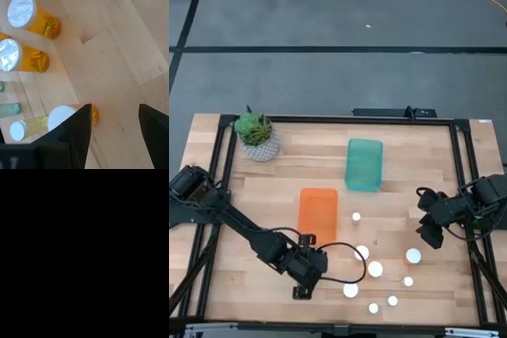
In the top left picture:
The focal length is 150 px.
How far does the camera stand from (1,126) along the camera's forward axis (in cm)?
32.5

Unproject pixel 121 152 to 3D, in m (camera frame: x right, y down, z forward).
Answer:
(0.053, 0.098, 0.213)

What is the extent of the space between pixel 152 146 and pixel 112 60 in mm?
156

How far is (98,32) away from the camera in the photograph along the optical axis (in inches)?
9.15

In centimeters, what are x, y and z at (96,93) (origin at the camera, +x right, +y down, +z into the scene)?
(1.9, 1.3, 23.2)

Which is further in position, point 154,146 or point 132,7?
point 132,7

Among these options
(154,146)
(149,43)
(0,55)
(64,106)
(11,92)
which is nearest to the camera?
(154,146)

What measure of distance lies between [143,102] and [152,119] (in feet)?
0.419

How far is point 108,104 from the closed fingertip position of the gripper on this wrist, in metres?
0.117

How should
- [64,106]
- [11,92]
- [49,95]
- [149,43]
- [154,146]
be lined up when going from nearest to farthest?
[154,146]
[64,106]
[149,43]
[49,95]
[11,92]

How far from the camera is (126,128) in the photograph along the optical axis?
8.28 inches

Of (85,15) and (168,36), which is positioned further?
(85,15)

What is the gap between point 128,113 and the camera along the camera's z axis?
0.686 ft

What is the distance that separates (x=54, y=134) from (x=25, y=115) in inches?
9.92

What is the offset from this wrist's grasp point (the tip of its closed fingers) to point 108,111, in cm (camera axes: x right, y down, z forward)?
(1.1, 2.0, 11.6)

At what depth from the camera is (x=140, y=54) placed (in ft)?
0.665

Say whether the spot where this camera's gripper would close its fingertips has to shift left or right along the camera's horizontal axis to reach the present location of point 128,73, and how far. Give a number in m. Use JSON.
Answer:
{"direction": "right", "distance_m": 0.038}

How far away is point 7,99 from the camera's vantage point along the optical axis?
12.49 inches

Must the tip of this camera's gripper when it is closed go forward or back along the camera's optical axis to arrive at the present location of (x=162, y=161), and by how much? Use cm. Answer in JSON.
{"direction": "back", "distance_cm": 3.6}

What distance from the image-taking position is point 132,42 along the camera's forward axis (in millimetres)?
208

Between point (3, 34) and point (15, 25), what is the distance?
0.108m

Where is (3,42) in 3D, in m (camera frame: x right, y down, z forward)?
(-0.109, -0.057, 0.224)

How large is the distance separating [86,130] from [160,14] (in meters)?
0.191

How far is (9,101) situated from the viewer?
1.036ft

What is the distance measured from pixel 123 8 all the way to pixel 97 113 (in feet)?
0.521

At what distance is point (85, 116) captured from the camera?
8.3cm

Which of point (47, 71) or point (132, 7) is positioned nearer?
point (132, 7)
